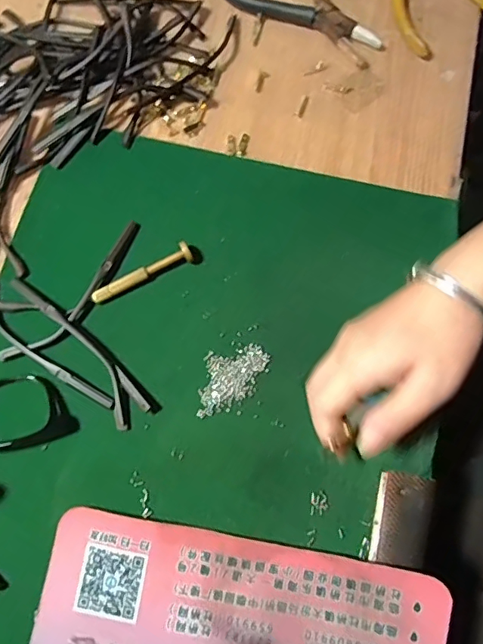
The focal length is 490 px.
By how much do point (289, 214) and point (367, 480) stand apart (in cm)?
19.2

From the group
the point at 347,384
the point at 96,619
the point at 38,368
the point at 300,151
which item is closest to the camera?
the point at 347,384

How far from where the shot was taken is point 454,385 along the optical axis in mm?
258

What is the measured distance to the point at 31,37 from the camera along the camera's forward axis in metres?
0.38

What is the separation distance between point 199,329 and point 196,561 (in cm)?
14.7

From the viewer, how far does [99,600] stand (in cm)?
29.7

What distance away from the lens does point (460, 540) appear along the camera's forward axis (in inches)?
15.36

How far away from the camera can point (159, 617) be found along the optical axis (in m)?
0.30

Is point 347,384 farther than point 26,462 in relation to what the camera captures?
No

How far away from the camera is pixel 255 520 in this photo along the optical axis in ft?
1.03

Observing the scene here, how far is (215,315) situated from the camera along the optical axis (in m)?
0.34

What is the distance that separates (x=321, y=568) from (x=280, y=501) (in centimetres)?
4.5

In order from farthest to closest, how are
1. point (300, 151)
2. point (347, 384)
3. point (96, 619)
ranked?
point (300, 151)
point (96, 619)
point (347, 384)

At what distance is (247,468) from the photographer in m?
0.32

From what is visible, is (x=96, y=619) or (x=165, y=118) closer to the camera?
(x=96, y=619)

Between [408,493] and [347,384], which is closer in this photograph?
[347,384]

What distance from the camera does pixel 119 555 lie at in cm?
30.2

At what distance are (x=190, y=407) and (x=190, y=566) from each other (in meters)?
0.10

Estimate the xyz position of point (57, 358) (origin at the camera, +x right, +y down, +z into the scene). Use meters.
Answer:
(-0.128, 0.025, 0.340)

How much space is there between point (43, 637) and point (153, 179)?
309 millimetres

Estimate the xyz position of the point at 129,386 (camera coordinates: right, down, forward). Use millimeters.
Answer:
(-74, 43, 325)

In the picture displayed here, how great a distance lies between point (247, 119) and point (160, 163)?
3.02 inches

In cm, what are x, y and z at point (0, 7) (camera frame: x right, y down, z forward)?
(-20.0, -26.1, 39.9)
